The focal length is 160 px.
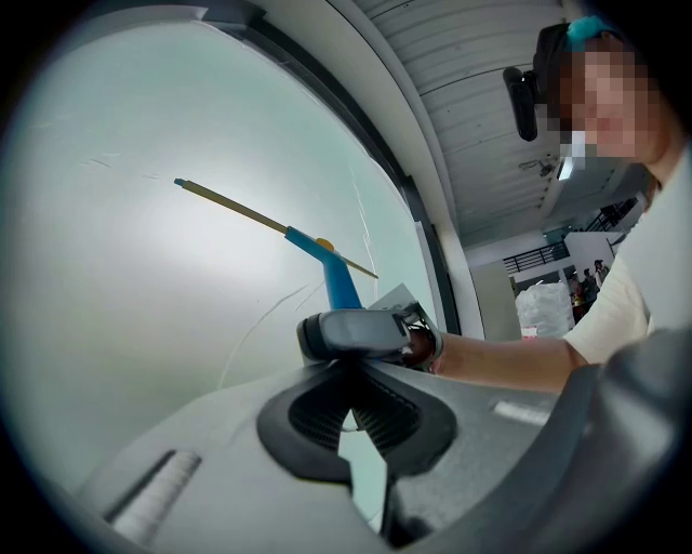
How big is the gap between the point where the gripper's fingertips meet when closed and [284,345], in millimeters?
95

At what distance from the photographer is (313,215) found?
255 millimetres

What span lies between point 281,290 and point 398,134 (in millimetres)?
1440

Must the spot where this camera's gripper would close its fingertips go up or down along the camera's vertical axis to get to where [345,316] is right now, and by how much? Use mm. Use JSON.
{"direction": "up", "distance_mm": 33}

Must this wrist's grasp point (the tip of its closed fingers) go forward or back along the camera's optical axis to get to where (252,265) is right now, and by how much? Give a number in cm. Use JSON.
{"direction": "forward", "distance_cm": 4.7}

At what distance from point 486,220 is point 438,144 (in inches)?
77.48

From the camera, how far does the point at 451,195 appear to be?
5.365 ft

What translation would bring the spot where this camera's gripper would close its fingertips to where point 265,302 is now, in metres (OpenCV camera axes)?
(-0.094, -0.029, 0.049)

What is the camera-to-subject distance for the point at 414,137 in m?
0.98

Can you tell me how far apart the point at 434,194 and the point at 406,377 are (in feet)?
6.43

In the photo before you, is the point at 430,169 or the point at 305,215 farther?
the point at 430,169

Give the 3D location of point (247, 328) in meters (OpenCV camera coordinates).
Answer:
(-0.095, 0.047, 0.136)

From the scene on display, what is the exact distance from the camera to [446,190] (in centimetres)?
157.6

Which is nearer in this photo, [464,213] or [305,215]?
[305,215]

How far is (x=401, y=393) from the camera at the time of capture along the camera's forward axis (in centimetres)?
6.2

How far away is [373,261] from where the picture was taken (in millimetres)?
392

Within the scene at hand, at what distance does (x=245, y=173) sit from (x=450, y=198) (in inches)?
87.77

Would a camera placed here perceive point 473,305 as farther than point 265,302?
Yes

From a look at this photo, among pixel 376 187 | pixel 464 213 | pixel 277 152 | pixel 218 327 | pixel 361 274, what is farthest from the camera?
pixel 464 213

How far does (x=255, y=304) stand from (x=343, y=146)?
57.2 cm

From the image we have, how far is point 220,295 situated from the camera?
0.12 metres

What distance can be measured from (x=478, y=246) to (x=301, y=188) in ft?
11.73

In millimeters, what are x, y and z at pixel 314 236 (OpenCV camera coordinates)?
(-52, -66, 244)

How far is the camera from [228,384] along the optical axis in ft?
0.35

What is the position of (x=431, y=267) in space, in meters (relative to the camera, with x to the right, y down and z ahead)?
(0.583, -0.077, 1.052)

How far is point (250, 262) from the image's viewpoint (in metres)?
0.15

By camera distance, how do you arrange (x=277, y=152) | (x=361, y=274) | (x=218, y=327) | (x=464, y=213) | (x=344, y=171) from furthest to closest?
(x=464, y=213) > (x=344, y=171) > (x=361, y=274) > (x=277, y=152) > (x=218, y=327)
